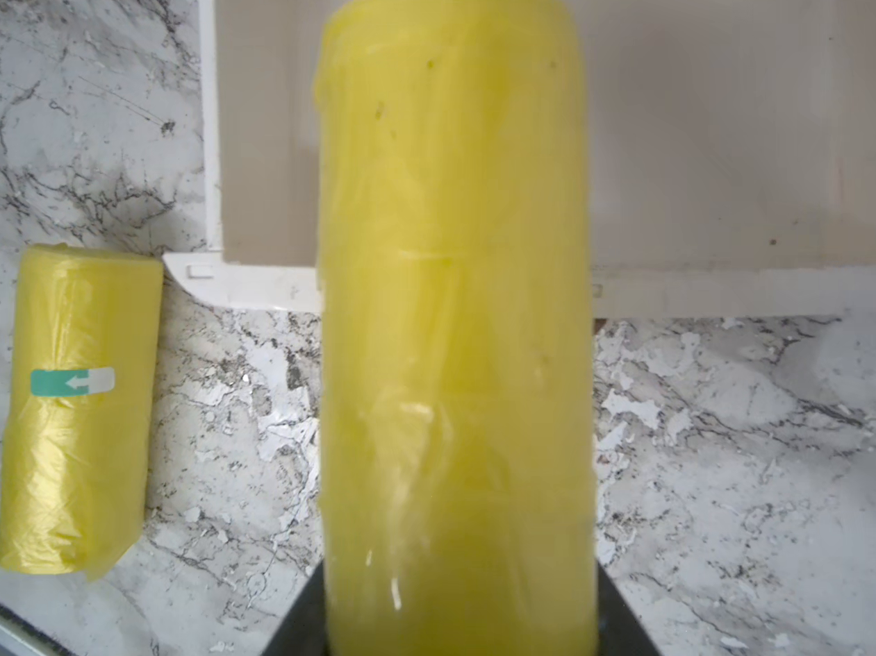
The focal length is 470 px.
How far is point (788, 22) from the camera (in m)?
0.204
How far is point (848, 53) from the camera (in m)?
0.203
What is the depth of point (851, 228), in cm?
20.9
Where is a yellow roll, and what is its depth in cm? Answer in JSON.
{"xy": [88, 293], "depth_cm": 18.7}
